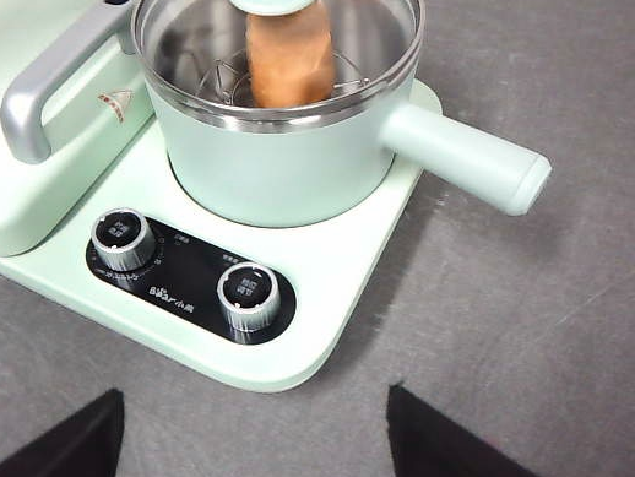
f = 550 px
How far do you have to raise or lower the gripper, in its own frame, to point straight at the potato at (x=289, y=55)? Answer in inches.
Go 2.9 inches up.
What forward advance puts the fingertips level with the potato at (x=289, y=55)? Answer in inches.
8.4 inches forward.
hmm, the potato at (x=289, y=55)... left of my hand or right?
Confirmed: right.
